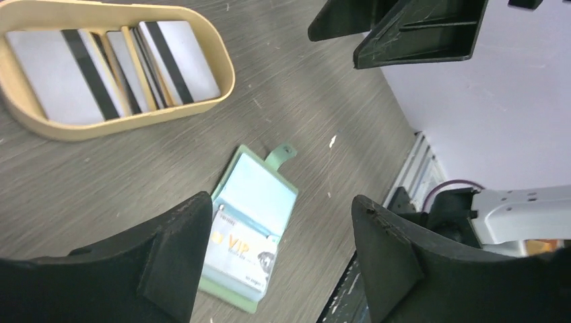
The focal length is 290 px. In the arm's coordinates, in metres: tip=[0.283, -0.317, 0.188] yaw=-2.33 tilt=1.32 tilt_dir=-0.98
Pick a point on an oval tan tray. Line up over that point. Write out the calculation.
Oval tan tray: at (26, 15)
Going straight down, the gripper lands at: (163, 232)
Gap right in the picture ≈ -0.134 m
Gap up in the picture ≈ 0.146 m
Picture right, in the arm's axes = (cos(yaw), sin(yaw)) = (cos(-2.33), sin(-2.33)) = (-0.688, -0.725)
Picture up, in the arm's axes = (-sin(yaw), cos(yaw)) = (0.725, -0.688)
Move = gap right × picture right + gap up × picture up = -0.134 × (-0.688, -0.725) + 0.146 × (0.725, -0.688) = (0.198, -0.003) m
Target = tip + move = (0.283, -0.317) + (0.198, -0.003) = (0.481, -0.320) m
Distance to move = √(0.198² + (-0.003)²) = 0.198 m
Lined up to begin with (within 0.02 m)? 0.198 ≥ 0.02, so no
